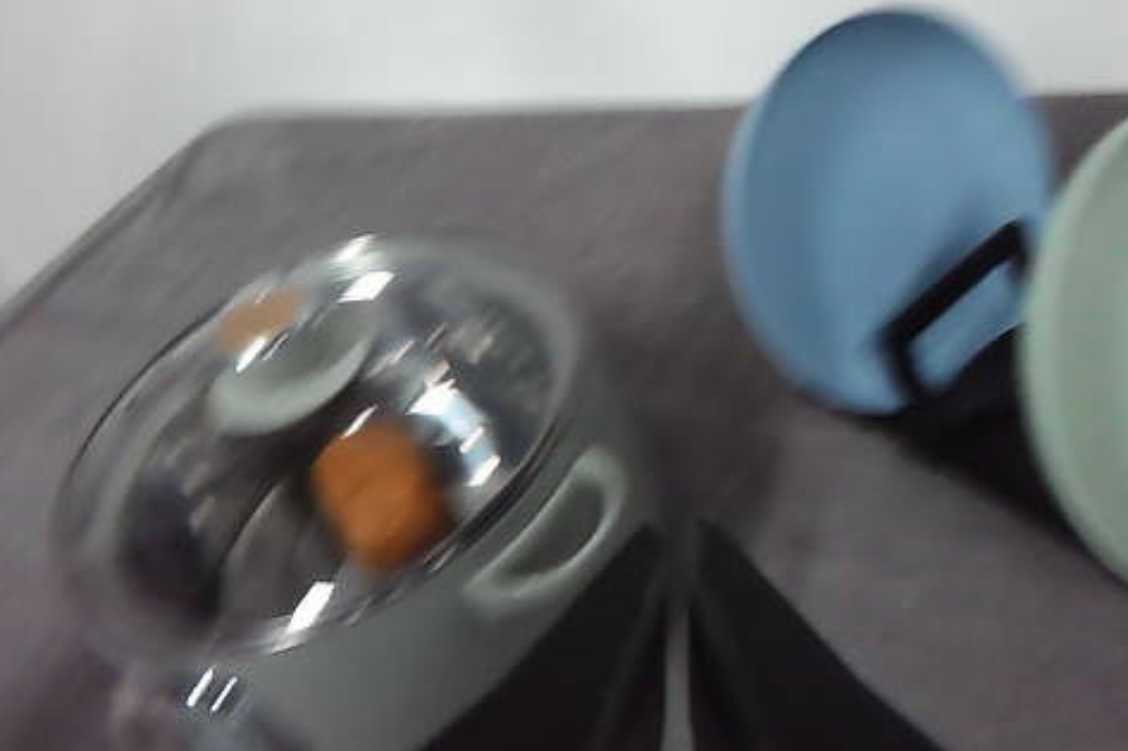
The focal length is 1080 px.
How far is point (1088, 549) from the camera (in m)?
0.47
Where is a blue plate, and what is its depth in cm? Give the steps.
Location: (888, 149)
Opposite edges: (761, 343), (984, 51)
Apparent size = sqrt((984 - 761)**2 + (343 - 51)**2) = 367 px
Actual size ~ 18.8 cm
Depth = focal length * actual size / apparent size = 1080 * 18.8 / 367 = 55.3 cm
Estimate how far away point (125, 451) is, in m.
0.50
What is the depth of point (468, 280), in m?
0.54
